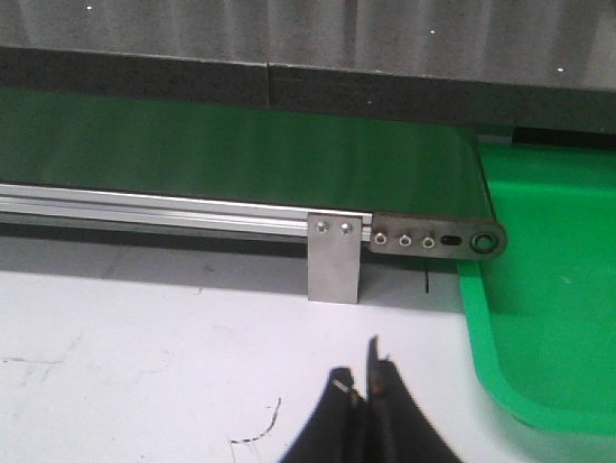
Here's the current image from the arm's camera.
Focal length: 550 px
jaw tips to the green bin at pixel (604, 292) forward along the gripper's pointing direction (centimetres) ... 26.0
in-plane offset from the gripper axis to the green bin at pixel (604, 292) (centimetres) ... right by 17.1 and down by 8.9
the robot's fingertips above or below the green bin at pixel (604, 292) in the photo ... below
